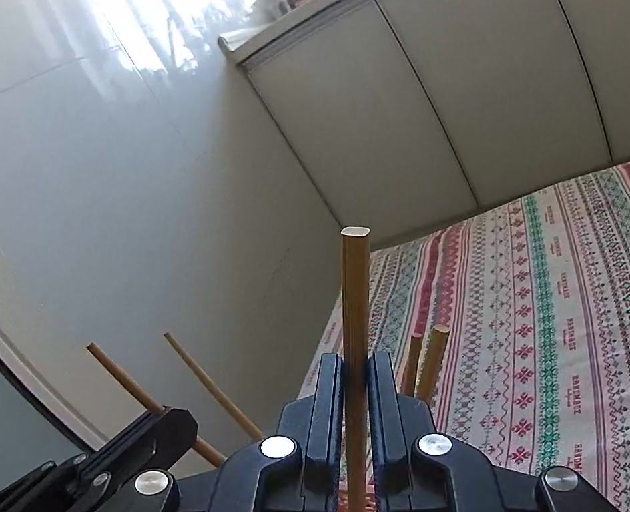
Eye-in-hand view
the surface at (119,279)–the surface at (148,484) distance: 0.59 meters.
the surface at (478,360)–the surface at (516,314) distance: 0.07 meters.
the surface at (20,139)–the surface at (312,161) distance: 0.80 meters.
